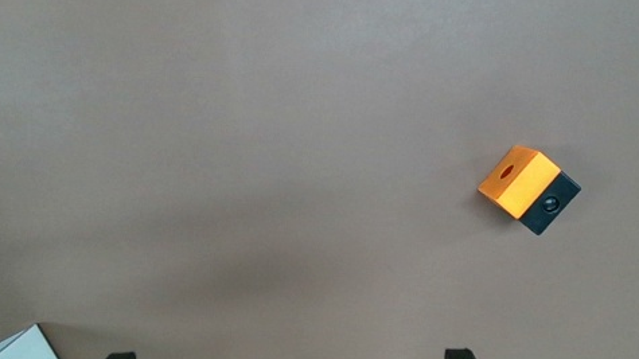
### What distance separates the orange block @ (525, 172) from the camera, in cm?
I'd estimate 56.4 centimetres.

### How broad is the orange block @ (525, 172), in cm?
The orange block @ (525, 172): about 7.2 centimetres.

